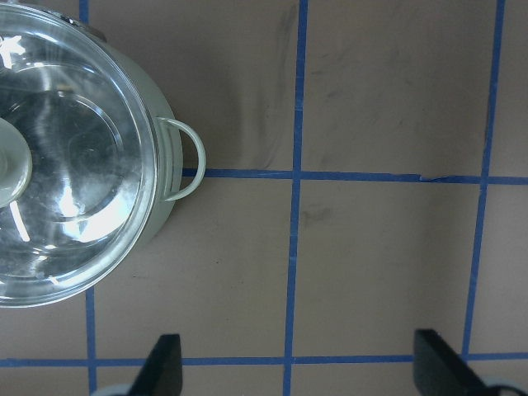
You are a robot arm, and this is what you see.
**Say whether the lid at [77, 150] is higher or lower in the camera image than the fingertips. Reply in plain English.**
In the camera image, the lid at [77, 150] appears higher than the fingertips.

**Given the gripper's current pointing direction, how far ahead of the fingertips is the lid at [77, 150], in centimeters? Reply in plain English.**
Projected onto the approach axis, the distance from the fingertips to the lid at [77, 150] comes to 20.1 cm.

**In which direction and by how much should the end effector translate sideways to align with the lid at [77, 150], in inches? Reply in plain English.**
The lateral move that lines the hand up with the lid at [77, 150] is 7.3 in left.

